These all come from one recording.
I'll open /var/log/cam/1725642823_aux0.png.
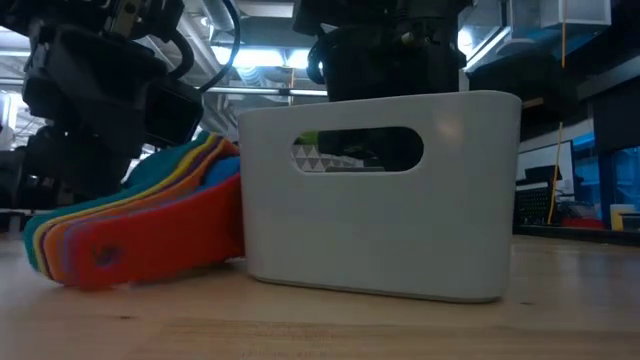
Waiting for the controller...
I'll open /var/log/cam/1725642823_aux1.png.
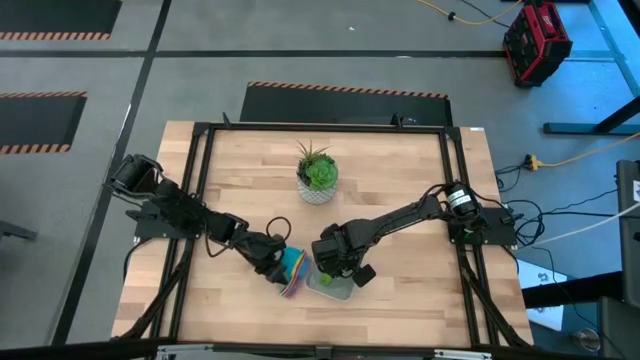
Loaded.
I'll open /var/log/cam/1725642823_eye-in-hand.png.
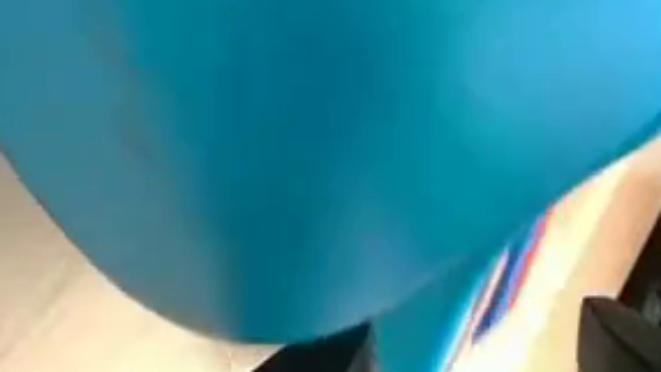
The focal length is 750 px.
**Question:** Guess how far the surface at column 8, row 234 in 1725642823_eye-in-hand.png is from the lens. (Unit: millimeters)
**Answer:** about 108 mm

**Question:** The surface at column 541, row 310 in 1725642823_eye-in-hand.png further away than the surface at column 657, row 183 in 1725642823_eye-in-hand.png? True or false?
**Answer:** false

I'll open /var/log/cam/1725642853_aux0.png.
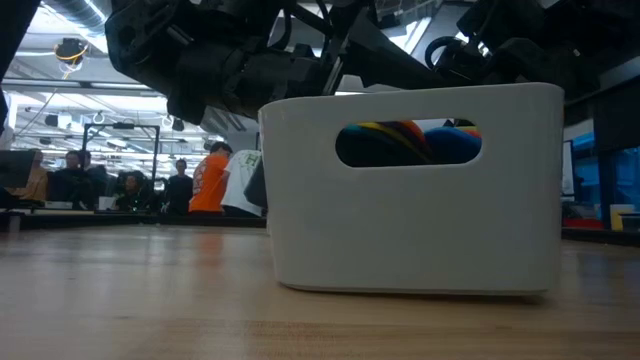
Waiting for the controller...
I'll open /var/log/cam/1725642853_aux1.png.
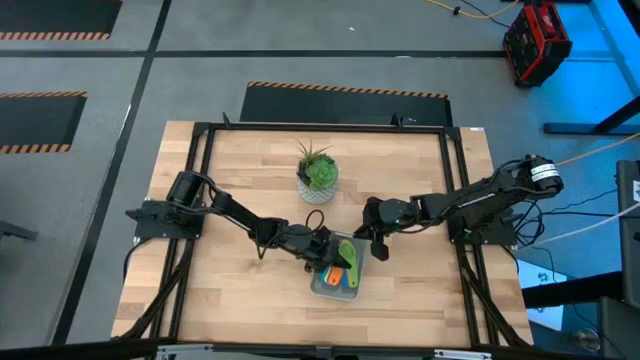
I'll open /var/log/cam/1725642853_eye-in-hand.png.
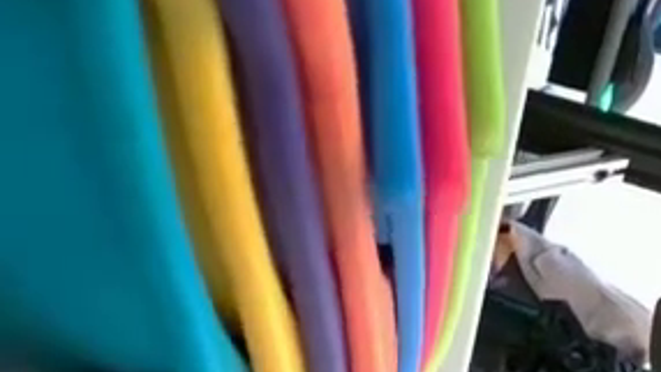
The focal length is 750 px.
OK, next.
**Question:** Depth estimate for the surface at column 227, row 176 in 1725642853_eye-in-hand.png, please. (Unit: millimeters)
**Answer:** about 63 mm

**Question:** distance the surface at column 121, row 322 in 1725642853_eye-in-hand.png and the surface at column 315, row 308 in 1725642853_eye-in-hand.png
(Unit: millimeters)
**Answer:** about 17 mm

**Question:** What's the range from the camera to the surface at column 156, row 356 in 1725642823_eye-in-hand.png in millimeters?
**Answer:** about 131 mm

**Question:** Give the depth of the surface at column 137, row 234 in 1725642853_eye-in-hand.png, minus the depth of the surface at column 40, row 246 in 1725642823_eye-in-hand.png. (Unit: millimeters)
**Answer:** -48 mm

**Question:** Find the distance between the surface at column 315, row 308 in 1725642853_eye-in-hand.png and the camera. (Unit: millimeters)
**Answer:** about 71 mm

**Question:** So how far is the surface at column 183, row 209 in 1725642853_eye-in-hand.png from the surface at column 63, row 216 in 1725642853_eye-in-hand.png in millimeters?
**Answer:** about 10 mm

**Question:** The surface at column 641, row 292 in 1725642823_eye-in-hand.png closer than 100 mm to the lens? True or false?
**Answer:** false

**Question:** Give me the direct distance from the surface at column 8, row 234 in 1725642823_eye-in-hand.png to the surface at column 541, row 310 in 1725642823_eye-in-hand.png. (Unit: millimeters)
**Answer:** about 169 mm

